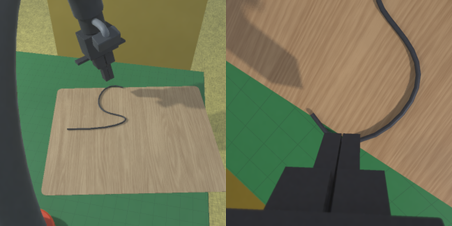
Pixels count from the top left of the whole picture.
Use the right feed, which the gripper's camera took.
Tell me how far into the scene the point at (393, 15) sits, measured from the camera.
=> 0.17 m
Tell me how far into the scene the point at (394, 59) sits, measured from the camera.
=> 0.17 m
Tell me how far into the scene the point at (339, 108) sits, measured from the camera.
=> 0.19 m
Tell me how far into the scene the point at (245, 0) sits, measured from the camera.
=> 0.19 m
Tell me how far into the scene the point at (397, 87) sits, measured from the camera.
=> 0.18 m
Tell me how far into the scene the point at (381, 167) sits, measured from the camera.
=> 0.19 m
